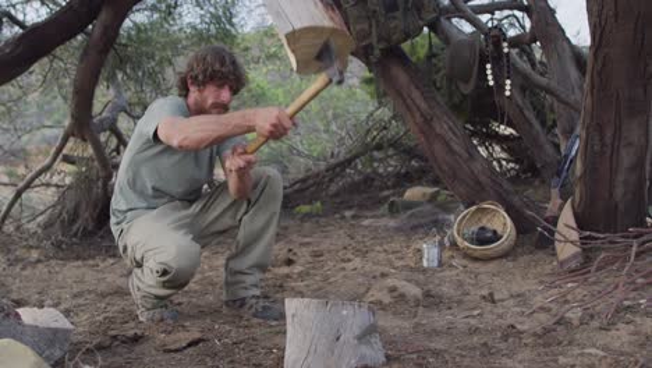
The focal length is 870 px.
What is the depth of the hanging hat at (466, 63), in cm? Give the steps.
Edge pixels: (469, 34), (466, 94)
Physical size ≈ 36.2 cm
Size in pixels = √((469 − 466)² + (94 − 34)²) = 60 px
Depth = focal length × physical size ÷ size in pixels = 870 × 36.2 ÷ 60 = 524.9 cm
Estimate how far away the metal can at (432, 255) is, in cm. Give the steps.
Edge pixels: (431, 239), (431, 268)
Physical size ≈ 16.1 cm
Size in pixels = 268 − 239 = 29 px
Depth = focal length × physical size ÷ size in pixels = 870 × 16.1 ÷ 29 = 483.0 cm
